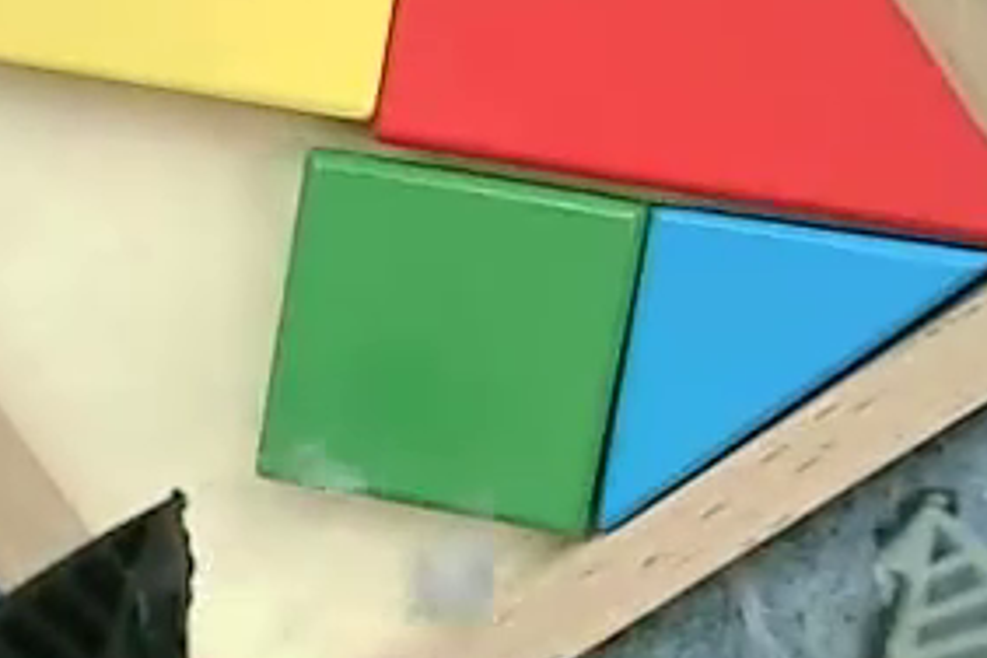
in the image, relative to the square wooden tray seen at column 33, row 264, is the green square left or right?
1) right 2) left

1

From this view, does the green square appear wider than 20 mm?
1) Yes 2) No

1

